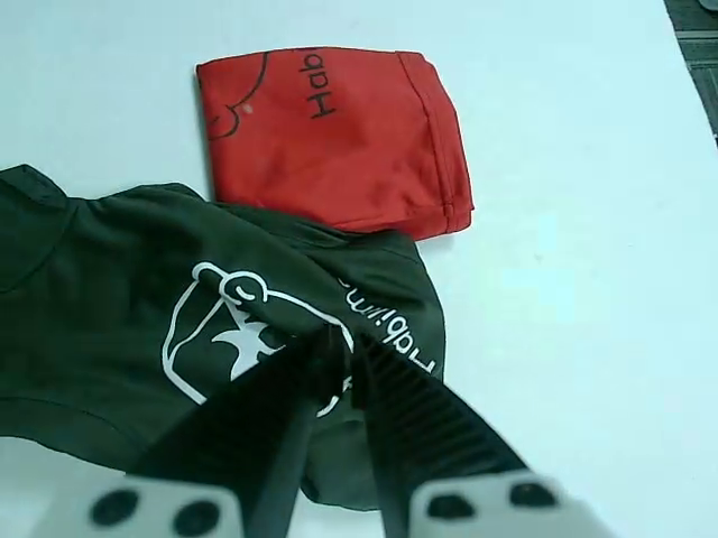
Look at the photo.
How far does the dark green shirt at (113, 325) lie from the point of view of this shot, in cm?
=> 30.0 cm from the camera.
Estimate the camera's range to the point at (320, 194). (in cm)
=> The camera is 32.1 cm from the point at (320, 194).
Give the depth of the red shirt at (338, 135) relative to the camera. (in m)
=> Maybe 0.329 m.
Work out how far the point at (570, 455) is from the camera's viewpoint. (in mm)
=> Roughly 344 mm from the viewpoint.
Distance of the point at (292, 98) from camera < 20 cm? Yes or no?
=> No.
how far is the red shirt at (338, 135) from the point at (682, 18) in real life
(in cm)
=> Around 145.9 cm, point to point.
